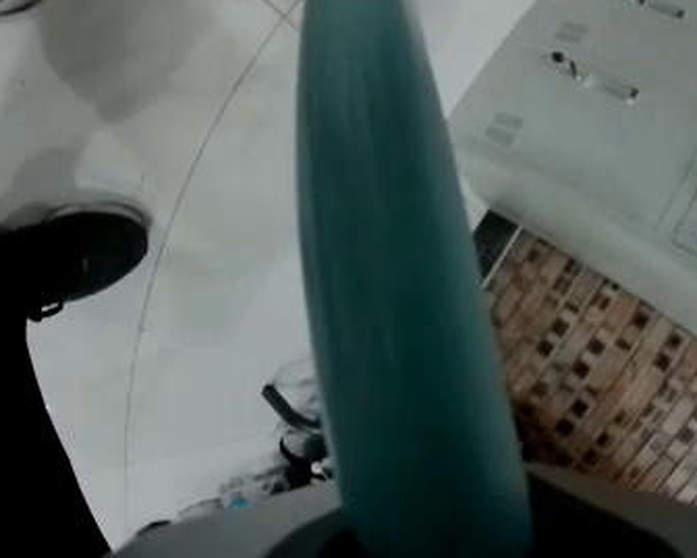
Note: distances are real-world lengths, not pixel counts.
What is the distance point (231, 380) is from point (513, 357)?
74.7cm

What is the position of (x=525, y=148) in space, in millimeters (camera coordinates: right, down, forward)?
(305, -253, 497)

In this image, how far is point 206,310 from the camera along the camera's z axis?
0.536m

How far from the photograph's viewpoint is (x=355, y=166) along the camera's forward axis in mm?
89

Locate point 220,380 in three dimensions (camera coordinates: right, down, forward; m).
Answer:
(-0.264, 0.195, 0.631)

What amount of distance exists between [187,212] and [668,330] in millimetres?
1052

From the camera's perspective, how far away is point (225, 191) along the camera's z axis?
45.9 cm

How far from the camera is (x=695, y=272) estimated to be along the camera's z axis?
272 mm

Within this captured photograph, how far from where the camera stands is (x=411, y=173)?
86 mm

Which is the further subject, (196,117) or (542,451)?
(542,451)

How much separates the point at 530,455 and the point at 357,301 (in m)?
0.967

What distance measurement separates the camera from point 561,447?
66.1 cm

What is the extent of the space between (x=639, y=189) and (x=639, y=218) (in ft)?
0.169

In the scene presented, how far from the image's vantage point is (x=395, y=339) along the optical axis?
0.071 meters

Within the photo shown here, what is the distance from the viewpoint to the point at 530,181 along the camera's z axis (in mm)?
489

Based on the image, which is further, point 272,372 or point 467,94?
point 272,372

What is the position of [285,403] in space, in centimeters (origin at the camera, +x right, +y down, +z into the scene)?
(-14.9, 26.7, 68.2)

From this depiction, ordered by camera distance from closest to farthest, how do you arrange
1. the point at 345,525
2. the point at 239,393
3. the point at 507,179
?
the point at 345,525 < the point at 507,179 < the point at 239,393

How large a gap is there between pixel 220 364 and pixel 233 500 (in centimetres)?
46.1

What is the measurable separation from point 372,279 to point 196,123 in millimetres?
422

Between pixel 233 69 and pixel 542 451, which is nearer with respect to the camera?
pixel 233 69

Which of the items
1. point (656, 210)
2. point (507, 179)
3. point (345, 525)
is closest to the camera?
point (345, 525)

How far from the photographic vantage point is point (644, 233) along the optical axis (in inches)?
13.22
